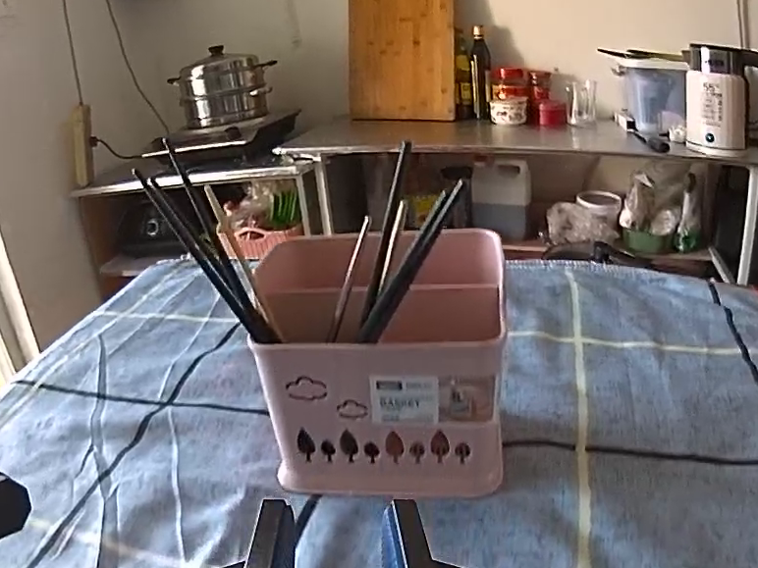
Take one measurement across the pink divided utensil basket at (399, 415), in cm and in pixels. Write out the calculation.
Real span ≈ 13.8 cm
Opposite edges: (259, 368), (502, 362)
Span in pixels = √((502 − 259)² + (368 − 362)²) = 243 px
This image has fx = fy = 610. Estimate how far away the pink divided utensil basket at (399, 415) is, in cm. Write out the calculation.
Distance = focal length × real span / span in pixels = 610 × 13.8 / 243 = 34.6 cm
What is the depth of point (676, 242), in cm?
140.7
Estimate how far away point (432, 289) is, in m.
0.35
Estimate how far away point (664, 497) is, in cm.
33.0
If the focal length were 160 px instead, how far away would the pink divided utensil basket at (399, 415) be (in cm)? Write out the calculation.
Distance = focal length × real span / span in pixels = 160 × 13.8 / 243 = 9.1 cm
